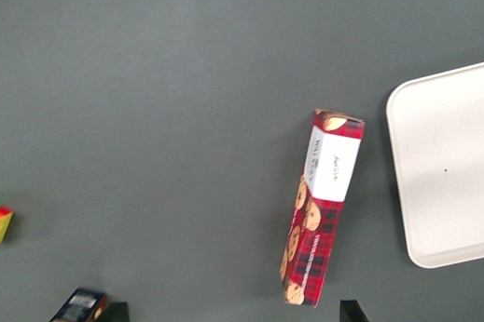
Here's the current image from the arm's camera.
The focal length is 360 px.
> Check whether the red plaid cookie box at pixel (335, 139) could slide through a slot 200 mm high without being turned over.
yes
